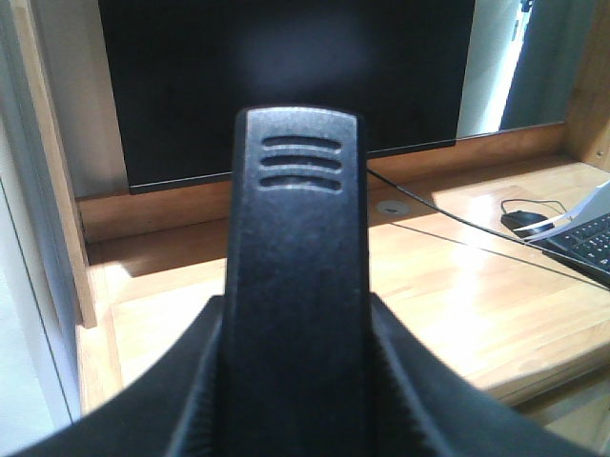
depth at the black stapler seen at 297,219: 105 mm
the point at 365,16 depth: 652 mm
line length the point at 99,200 to the black stapler seen at 297,219: 735 mm
distance camera to the keyboard seen at 581,243: 766 mm
the light-wood desk seen at 457,305 observed depth: 667 mm
the point at 420,140-the point at 534,344 closer to camera: the point at 534,344
depth reading for the point at 492,132: 1099 mm
